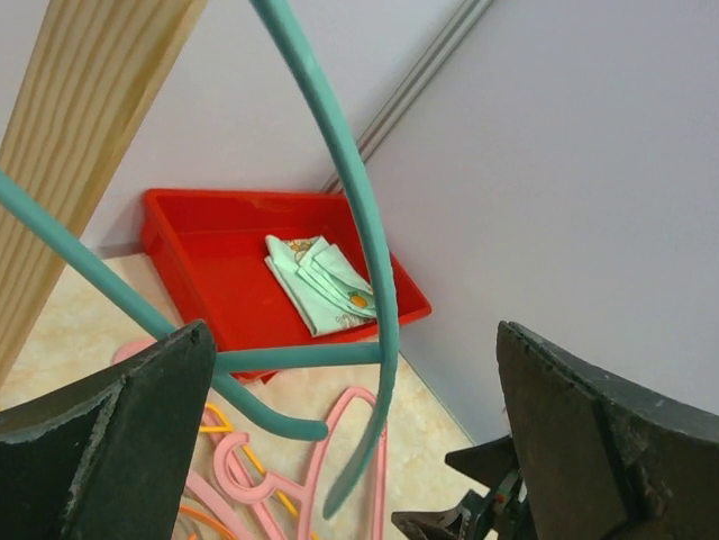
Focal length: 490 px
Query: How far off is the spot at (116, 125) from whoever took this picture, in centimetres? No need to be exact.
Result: 21 cm
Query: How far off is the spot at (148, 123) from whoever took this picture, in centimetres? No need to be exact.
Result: 54 cm
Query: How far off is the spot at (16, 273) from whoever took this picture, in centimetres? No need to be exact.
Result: 27 cm
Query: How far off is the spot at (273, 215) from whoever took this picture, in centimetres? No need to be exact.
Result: 83 cm
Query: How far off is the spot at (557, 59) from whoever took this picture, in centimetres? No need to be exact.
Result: 72 cm
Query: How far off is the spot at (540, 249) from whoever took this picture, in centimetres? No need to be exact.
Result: 79 cm
